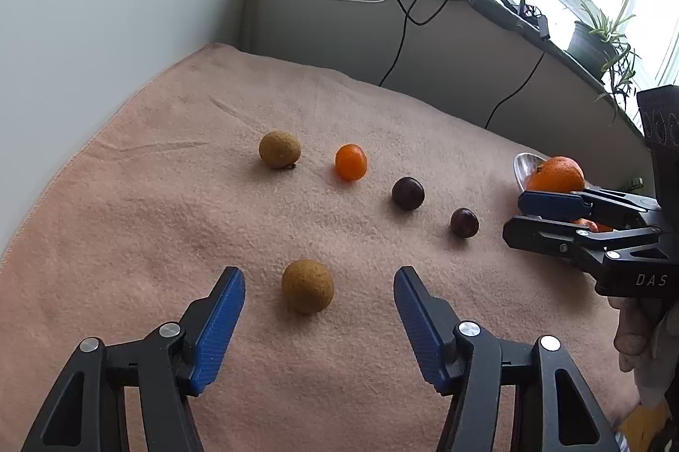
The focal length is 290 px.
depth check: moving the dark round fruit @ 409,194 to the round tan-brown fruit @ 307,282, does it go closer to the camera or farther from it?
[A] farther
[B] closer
B

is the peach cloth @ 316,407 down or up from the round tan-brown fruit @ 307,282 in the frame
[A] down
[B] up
A

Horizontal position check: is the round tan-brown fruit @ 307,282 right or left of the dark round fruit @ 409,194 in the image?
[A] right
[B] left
B

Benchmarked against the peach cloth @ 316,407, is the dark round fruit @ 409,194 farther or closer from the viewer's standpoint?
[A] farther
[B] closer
A

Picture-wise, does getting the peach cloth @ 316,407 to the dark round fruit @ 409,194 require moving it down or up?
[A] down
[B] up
B

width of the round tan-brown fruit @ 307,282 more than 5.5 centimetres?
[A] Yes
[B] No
B

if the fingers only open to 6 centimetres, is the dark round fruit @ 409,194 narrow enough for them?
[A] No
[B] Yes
B

